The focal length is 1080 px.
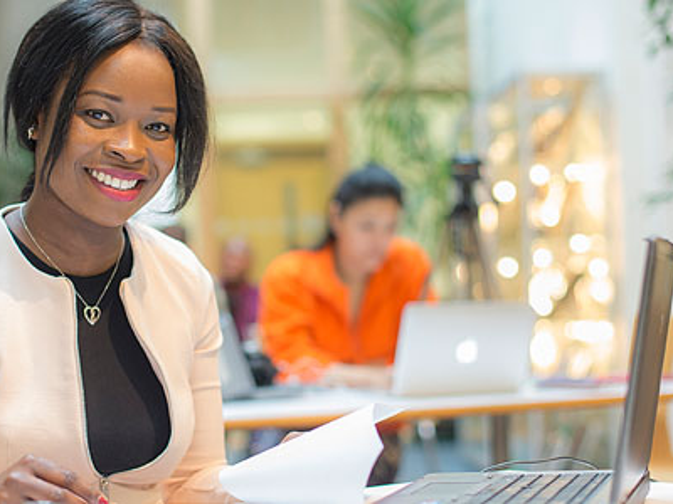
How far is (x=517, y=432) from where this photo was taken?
6.15 meters

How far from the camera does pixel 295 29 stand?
25.4 feet

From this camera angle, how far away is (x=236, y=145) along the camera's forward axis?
7.65 meters

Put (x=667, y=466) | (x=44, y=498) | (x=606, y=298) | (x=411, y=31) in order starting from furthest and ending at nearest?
(x=411, y=31), (x=606, y=298), (x=667, y=466), (x=44, y=498)

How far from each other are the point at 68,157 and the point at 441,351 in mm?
1583

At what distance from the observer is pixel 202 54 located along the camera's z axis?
7449mm

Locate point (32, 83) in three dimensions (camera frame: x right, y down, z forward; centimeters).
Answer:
(-40, -22, 138)

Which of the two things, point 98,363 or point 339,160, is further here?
point 339,160

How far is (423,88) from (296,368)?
4.28m

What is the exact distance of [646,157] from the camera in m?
5.33

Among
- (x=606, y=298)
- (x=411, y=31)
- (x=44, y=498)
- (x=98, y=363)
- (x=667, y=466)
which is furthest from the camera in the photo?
(x=411, y=31)

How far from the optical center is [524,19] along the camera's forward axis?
6.51 m

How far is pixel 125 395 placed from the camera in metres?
1.42

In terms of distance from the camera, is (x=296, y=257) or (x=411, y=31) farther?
(x=411, y=31)

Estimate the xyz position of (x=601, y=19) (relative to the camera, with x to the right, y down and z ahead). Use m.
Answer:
(1.40, -1.23, 5.84)

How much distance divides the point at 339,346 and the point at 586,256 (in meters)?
2.47

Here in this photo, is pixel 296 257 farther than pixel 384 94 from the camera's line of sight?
No

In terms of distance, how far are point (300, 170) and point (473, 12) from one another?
63.8 inches

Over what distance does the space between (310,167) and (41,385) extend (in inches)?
253

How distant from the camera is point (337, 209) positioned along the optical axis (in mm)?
3583

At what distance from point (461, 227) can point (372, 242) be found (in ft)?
1.00

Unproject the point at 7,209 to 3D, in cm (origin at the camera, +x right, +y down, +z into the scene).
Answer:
(-47, -6, 151)

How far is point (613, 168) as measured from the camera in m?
5.59
